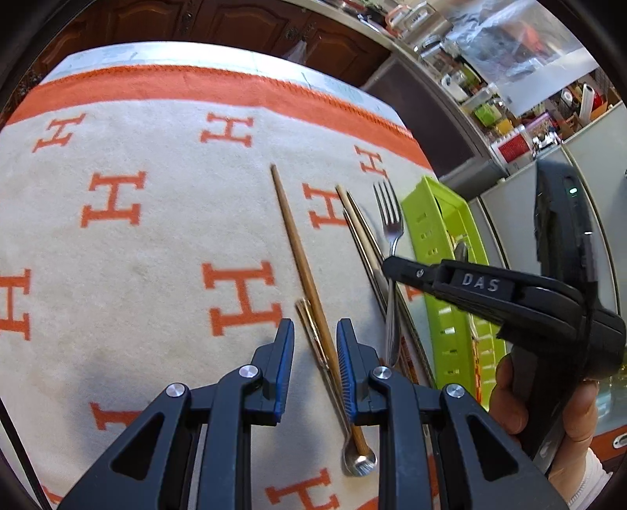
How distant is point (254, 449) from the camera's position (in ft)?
0.360

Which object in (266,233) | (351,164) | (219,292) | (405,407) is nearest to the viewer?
(405,407)

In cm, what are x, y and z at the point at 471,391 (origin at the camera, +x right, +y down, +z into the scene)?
(14.4, 11.3, 16.2)

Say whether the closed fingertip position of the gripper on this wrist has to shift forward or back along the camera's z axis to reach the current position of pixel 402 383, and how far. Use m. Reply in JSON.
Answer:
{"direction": "back", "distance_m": 0.060}

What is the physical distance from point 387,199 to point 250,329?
7.95 inches

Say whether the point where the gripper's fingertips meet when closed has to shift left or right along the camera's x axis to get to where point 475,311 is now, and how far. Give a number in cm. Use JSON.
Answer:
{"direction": "right", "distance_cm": 8.8}

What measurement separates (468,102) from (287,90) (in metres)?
0.815

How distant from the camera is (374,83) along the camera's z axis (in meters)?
0.756

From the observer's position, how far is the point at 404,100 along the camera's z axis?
668 mm

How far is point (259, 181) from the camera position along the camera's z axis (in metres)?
0.178

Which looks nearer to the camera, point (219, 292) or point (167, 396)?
point (167, 396)

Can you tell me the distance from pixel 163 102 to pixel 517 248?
30.31 inches

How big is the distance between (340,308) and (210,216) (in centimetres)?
11.2

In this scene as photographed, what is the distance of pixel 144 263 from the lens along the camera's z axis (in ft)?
0.384

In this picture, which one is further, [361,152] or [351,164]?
[361,152]

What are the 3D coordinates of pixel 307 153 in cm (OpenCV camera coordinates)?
(-0.4, -11.0, 21.8)

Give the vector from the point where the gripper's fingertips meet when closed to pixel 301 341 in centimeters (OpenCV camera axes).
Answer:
(-0.7, 1.4, 2.0)

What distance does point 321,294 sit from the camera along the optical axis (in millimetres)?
170

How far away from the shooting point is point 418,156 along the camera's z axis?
1.215 ft

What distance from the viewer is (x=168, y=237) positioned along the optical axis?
0.129 m

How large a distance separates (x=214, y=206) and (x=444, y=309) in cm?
21.9

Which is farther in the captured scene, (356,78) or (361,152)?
(356,78)

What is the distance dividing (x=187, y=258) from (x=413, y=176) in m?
0.323

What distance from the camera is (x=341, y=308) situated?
0.574 feet

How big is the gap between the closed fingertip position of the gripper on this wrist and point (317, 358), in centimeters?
3.2

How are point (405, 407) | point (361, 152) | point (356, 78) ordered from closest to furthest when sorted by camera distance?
1. point (405, 407)
2. point (361, 152)
3. point (356, 78)

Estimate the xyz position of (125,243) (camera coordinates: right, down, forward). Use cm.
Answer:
(-11.3, -1.4, 11.3)
